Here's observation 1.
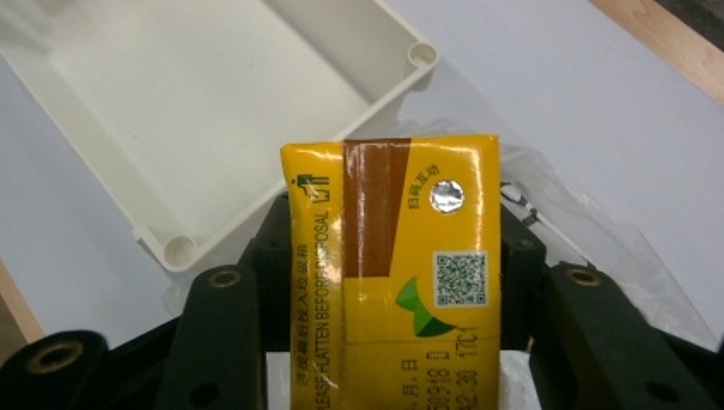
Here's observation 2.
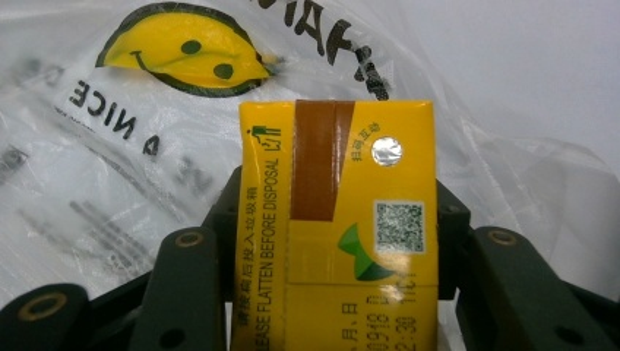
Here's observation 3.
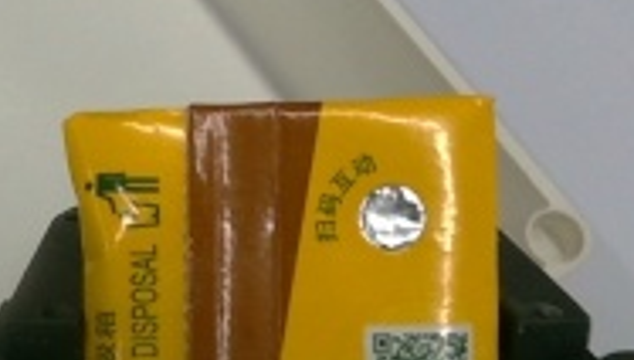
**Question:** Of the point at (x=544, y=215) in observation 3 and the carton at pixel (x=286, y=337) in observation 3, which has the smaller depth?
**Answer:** carton at pixel (x=286, y=337) in observation 3

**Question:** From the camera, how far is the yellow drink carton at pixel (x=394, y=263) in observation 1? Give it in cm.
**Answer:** 7.4

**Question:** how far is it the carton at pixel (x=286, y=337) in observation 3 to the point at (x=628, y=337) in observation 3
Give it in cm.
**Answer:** 25.7

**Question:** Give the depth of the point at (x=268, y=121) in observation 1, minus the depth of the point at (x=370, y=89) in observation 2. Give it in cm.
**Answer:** 14.2

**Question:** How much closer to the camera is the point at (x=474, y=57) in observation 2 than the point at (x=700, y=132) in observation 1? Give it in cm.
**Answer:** 11.3

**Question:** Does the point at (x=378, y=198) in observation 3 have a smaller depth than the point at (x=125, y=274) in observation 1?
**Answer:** Yes

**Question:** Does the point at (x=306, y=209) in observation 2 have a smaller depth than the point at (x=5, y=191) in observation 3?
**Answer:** Yes

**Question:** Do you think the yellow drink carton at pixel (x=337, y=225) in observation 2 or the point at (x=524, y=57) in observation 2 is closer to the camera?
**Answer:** yellow drink carton at pixel (x=337, y=225) in observation 2

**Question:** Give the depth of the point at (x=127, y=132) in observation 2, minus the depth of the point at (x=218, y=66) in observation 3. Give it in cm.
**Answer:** -12.9

